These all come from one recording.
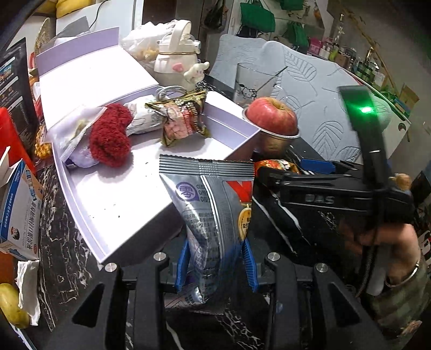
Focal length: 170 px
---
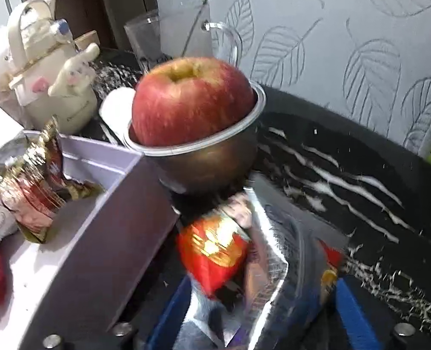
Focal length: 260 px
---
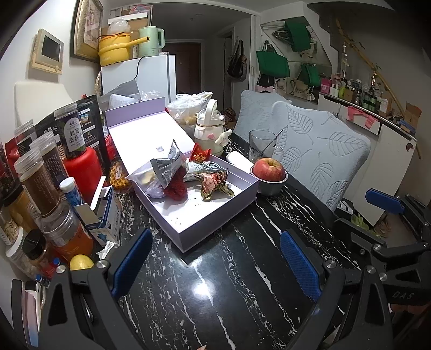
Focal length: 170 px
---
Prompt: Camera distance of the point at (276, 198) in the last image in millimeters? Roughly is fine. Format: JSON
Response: {"answer_mm": 401}

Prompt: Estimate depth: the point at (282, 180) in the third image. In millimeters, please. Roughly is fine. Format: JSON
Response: {"answer_mm": 373}

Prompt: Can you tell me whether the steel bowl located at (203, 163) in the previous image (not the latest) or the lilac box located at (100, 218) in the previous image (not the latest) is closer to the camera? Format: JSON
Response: {"answer": "lilac box"}

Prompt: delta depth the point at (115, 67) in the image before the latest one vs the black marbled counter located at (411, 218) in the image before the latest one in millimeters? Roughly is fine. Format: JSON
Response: {"answer_mm": 355}

